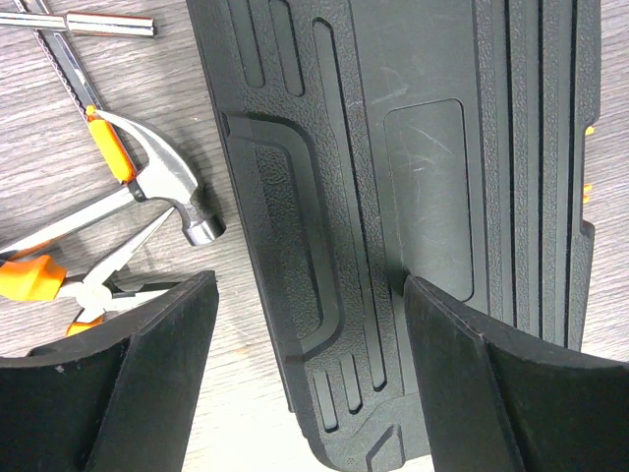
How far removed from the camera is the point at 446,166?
0.139 metres

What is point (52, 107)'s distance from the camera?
174 millimetres

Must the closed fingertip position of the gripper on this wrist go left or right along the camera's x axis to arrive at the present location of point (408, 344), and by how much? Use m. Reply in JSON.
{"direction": "right", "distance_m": 0.041}

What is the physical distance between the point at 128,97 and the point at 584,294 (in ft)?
0.723

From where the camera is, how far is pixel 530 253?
0.152 meters

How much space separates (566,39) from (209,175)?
0.157 m

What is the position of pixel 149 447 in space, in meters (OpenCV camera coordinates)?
(-0.039, 0.049, 0.089)

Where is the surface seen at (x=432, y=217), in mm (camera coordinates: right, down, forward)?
(44, -7, 144)

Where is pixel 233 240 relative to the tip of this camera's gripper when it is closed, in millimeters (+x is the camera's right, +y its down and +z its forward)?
(-41, -15, 54)

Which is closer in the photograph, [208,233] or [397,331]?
[397,331]

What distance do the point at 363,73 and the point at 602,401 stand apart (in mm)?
109

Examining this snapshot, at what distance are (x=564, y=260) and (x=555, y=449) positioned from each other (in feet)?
0.381

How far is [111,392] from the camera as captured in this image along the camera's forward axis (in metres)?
0.072

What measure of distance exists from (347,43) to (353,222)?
0.059 metres

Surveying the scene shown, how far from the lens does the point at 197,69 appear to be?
17.8 cm

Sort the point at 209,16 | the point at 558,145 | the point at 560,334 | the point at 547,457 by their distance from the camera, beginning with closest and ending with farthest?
1. the point at 547,457
2. the point at 209,16
3. the point at 558,145
4. the point at 560,334

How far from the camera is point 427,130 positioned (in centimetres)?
13.4

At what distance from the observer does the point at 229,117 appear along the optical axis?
0.410ft

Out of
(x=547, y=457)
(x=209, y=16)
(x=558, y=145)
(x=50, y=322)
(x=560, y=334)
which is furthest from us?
(x=50, y=322)

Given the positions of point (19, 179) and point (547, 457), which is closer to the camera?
point (547, 457)

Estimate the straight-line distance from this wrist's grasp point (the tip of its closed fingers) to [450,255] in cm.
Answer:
5.6

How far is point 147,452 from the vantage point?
89mm

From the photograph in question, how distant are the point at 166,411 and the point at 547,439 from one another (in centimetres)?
8.5

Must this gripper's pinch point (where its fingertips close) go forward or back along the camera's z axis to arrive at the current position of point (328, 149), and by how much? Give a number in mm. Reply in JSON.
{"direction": "back", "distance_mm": 19}

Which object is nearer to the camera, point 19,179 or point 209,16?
point 209,16

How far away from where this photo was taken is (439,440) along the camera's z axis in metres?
0.107

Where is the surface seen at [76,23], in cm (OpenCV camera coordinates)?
(-9.9, -8.9, 15.8)
